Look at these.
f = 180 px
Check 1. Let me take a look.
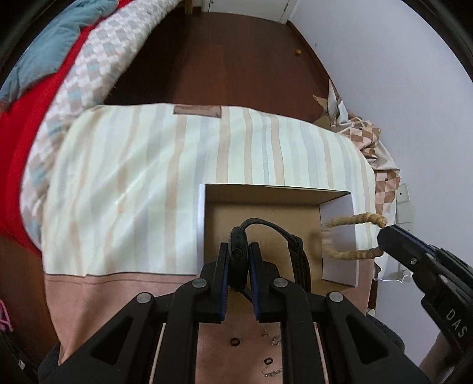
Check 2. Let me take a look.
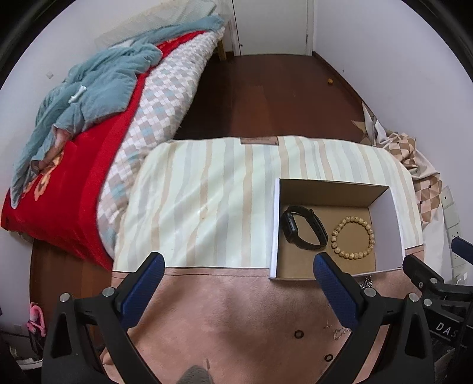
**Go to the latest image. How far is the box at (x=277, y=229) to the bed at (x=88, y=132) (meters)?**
Roughly 0.598 meters in a straight line.

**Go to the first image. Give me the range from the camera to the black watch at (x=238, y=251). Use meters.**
It's 0.106 meters away.

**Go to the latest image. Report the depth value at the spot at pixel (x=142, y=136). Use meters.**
Its depth is about 0.379 meters.

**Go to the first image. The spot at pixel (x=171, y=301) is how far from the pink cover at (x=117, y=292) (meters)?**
Just about 0.169 meters.

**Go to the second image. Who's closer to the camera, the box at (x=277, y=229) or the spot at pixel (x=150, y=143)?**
I'd say the box at (x=277, y=229).

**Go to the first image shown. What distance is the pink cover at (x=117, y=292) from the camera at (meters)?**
0.170 meters or so.

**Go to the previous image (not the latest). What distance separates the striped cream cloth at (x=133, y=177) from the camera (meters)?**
I'd estimate 0.206 meters.

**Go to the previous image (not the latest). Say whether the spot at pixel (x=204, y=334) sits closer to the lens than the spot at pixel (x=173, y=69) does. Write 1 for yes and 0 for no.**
1

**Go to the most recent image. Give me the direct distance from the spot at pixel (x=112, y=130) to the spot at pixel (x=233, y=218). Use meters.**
The distance is about 0.395 meters.

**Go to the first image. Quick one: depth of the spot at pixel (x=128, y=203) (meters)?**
It's roughly 0.194 meters from the lens.

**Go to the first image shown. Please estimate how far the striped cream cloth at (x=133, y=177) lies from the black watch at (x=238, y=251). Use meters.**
Around 0.179 meters, point to point.

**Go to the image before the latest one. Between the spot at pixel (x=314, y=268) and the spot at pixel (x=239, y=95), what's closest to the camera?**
It's the spot at pixel (x=314, y=268).

